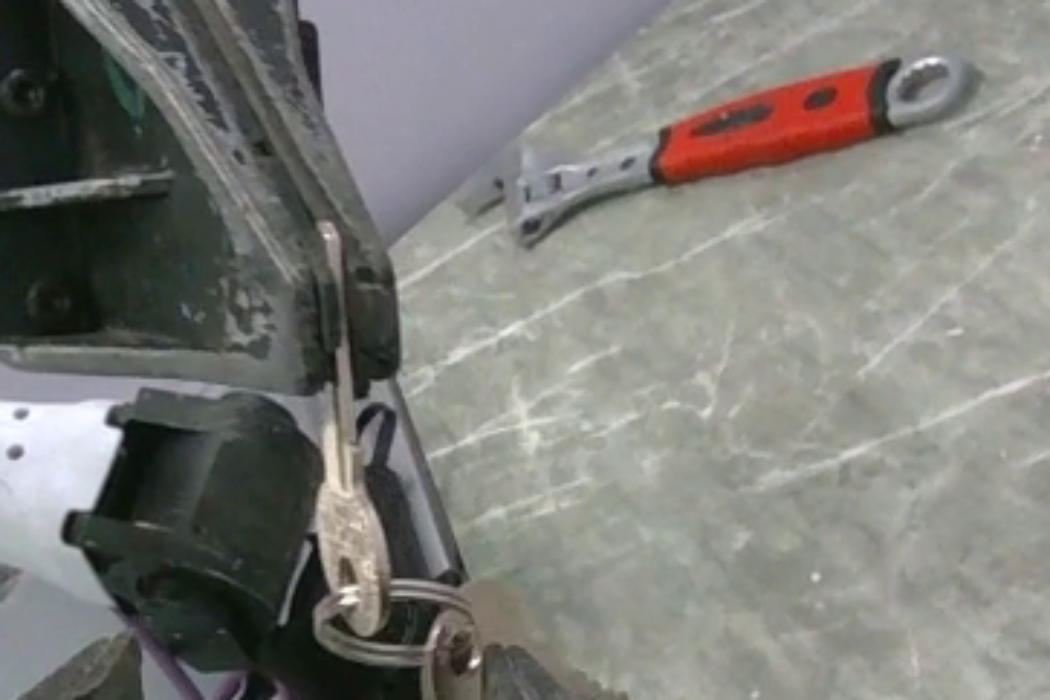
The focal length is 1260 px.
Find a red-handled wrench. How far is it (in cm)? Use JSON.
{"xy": [805, 120], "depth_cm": 50.9}
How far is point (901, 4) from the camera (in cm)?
52.8
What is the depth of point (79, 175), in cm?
18.3
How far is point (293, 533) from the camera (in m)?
0.442
